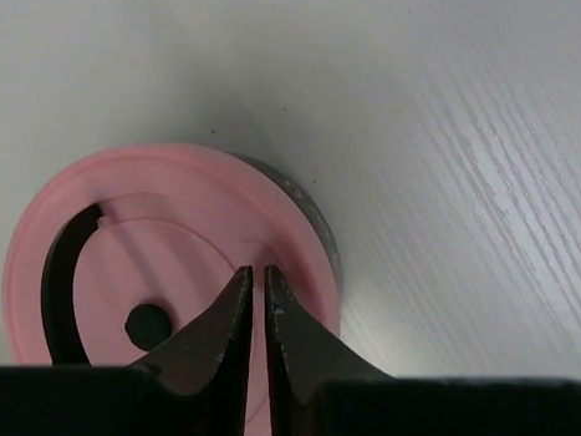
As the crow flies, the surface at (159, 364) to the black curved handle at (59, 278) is 10.4 centimeters.
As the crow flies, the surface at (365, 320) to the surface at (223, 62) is 13.4 centimeters.
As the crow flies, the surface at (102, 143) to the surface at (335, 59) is 12.1 centimeters.
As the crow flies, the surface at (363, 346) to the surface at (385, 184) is 7.4 centimeters.
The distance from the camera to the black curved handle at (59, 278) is 16.3 centimeters.
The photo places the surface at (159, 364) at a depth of 7.8 centimeters.
